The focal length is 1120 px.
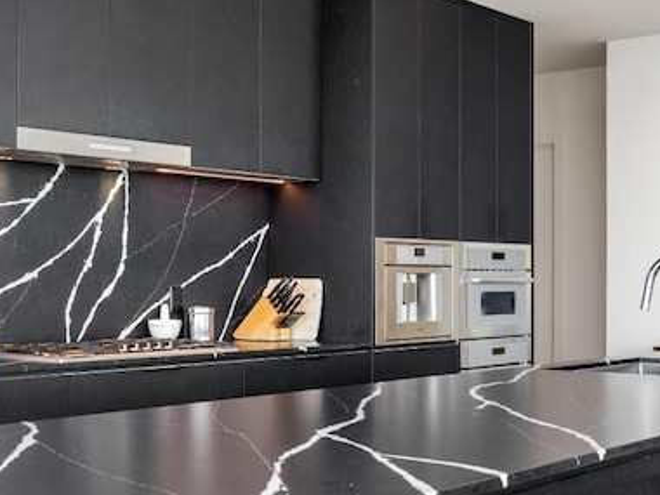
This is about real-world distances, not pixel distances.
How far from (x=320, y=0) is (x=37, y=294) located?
1912mm

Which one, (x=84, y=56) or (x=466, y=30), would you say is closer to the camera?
(x=84, y=56)

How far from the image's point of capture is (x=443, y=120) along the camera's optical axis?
5.48 meters

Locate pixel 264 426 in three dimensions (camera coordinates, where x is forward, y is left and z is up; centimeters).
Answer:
(203, 12, -33)

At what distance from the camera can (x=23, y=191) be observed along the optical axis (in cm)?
424

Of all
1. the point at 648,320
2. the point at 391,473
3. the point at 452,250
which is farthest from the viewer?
the point at 648,320

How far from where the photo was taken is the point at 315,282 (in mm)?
5102

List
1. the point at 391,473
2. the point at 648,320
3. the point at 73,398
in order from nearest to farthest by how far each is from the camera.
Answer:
the point at 391,473 < the point at 73,398 < the point at 648,320

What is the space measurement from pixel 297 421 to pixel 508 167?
161 inches

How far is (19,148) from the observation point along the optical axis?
3.78 metres

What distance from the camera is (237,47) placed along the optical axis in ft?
15.3

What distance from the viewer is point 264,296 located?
5146 millimetres

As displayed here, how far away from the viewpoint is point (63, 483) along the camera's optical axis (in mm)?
1494

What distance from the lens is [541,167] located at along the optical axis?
831 cm

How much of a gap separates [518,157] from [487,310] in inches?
34.7

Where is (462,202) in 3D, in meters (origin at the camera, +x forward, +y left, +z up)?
(5.62, -0.67, 0.23)

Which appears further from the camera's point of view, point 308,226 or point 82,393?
point 308,226

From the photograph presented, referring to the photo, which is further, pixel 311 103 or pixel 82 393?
pixel 311 103

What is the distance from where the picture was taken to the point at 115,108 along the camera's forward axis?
162 inches

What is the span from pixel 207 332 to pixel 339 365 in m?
0.59

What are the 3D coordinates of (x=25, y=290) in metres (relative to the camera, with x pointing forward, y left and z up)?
(4.22, 1.16, -0.17)

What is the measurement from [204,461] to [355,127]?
3.48m

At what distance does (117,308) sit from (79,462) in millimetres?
2987
